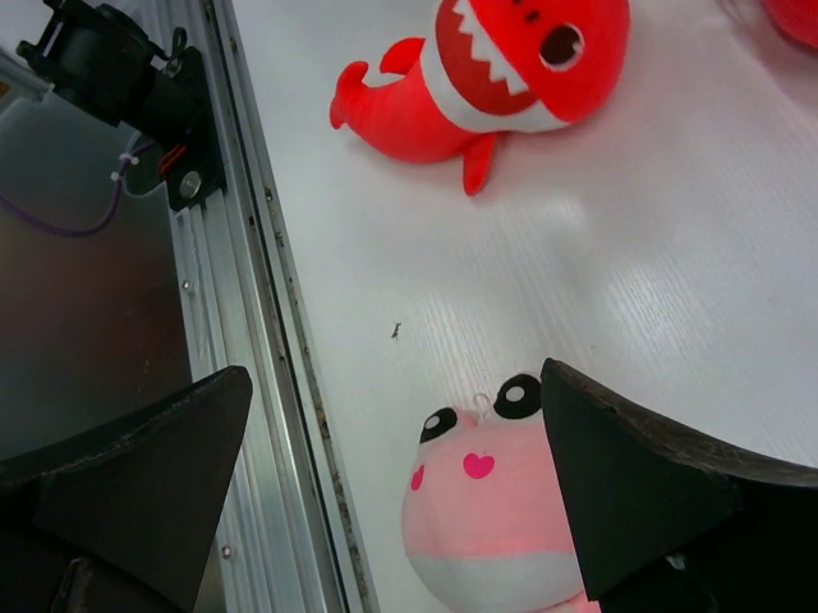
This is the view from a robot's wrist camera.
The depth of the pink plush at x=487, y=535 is 23.1 cm.
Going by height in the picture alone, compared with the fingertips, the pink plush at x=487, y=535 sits lower.
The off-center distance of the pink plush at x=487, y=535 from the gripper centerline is 4.0 cm to the right.
